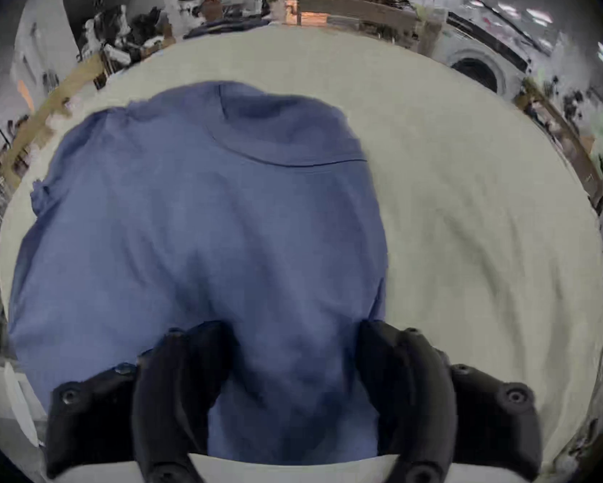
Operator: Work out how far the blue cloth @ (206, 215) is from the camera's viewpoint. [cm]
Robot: Somewhere near 11.1 centimetres.
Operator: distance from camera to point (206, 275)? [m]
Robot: Somewhere near 0.106 metres.
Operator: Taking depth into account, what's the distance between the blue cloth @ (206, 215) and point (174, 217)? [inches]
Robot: About 0.9 inches apart.
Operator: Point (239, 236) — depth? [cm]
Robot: Maybe 11.0 centimetres.
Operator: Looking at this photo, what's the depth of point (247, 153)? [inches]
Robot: It's about 4.7 inches away.
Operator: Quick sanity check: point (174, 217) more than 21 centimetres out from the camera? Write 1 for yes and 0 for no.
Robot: 0
